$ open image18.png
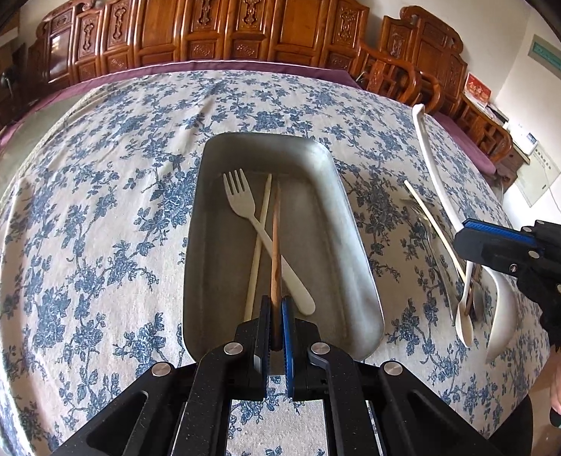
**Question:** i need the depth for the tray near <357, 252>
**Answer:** It's roughly 16.6 cm from the lens.

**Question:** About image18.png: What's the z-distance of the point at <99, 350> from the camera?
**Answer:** Its depth is about 12.5 cm.

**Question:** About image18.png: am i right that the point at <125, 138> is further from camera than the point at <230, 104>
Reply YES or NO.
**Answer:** NO.

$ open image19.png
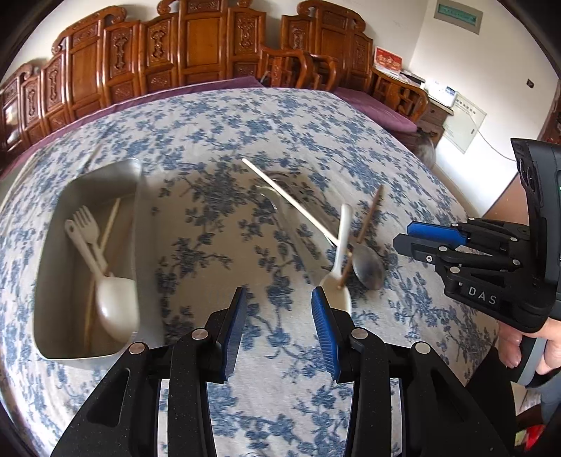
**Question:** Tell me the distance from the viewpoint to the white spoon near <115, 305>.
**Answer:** About 13.0 cm from the camera.

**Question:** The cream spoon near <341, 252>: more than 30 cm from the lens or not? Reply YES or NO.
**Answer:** NO.

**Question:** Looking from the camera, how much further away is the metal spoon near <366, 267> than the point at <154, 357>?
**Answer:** 13.7 cm more distance.

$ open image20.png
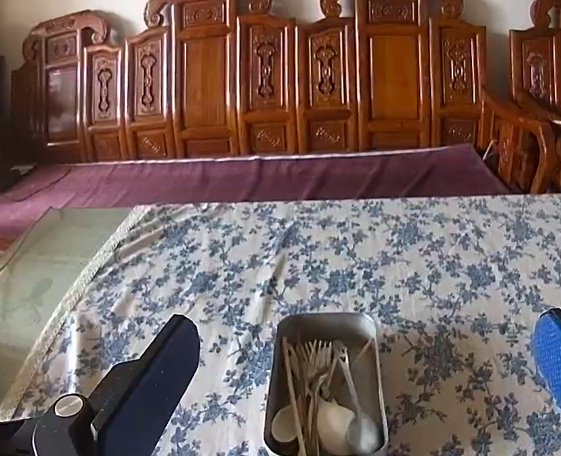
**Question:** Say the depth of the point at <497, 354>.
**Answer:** Estimated at 47.8 cm.

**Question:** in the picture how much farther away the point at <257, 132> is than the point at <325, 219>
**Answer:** I'd say 68.4 cm.

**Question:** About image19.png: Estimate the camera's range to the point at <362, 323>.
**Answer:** I'd estimate 17.9 cm.

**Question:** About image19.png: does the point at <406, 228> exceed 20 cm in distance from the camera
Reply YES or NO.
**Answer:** YES.

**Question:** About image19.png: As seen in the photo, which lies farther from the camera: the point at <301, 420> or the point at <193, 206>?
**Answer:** The point at <193, 206> sits farther back.

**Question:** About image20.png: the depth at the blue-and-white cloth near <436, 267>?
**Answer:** The camera is 65.7 cm from the blue-and-white cloth near <436, 267>.

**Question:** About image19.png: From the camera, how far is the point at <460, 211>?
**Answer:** The point at <460, 211> sits about 32.4 cm away.

